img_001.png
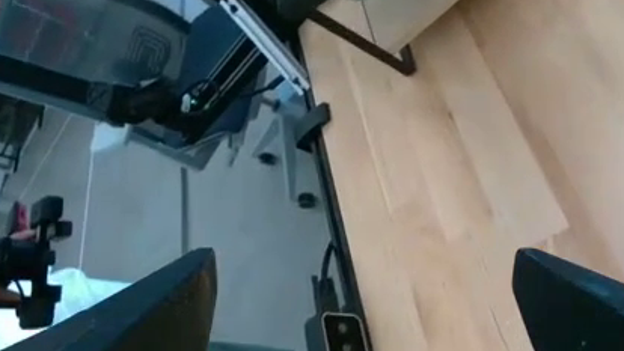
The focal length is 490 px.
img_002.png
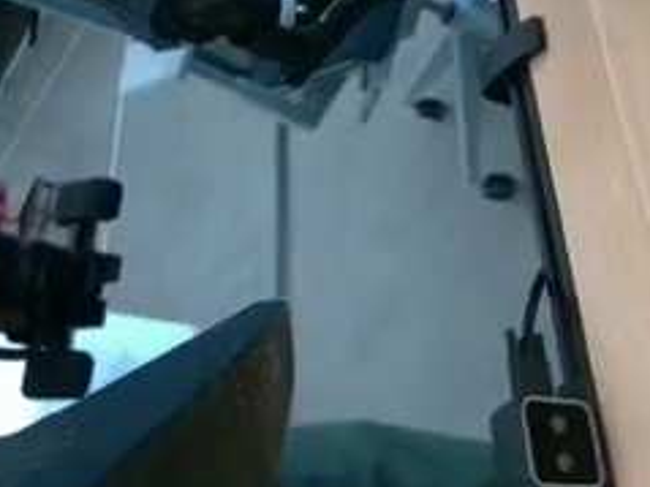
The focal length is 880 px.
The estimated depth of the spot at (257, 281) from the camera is 2887 mm.
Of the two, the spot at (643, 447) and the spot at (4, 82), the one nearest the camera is the spot at (643, 447).
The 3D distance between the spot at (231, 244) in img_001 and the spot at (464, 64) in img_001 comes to 1979 mm.
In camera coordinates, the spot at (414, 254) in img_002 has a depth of 2131 mm.
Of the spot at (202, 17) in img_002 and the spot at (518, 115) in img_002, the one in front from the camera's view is the spot at (518, 115) in img_002.
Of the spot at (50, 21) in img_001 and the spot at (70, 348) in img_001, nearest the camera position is the spot at (70, 348) in img_001.
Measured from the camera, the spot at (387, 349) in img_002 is 2155 mm away.
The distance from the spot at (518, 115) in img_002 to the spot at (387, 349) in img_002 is 1649 mm.
